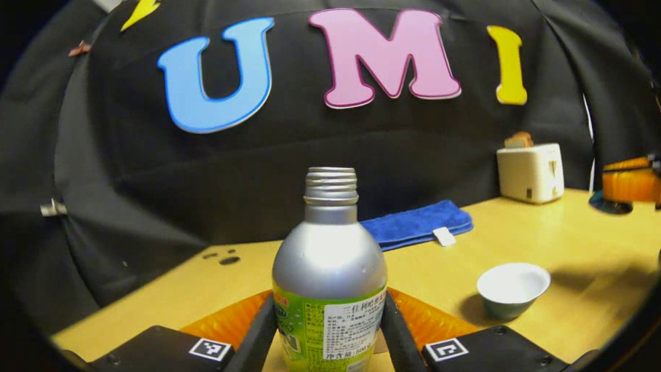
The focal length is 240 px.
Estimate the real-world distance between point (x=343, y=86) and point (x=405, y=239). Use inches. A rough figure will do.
Roughly 15 in in a straight line.
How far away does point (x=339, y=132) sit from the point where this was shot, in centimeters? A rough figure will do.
Estimated at 49 cm.
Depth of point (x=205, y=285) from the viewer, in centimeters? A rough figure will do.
Roughly 37 cm from the viewpoint.
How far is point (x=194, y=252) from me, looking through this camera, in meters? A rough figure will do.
0.56 m, roughly.
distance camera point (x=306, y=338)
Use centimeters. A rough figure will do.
Its depth is about 10 cm.
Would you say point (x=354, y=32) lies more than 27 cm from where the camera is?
yes
